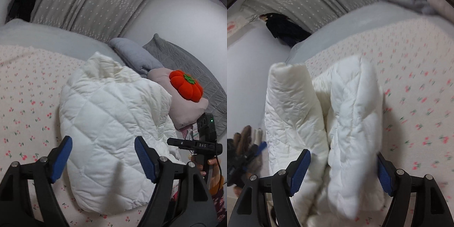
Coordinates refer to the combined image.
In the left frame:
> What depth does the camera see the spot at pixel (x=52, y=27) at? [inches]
31.9
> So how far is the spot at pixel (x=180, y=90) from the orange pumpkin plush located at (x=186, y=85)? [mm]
72
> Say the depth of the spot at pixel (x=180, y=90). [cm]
72.5
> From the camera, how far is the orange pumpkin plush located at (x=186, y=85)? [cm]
70.5
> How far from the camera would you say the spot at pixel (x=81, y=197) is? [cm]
9.4
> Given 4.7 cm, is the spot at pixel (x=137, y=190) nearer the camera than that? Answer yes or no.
No.
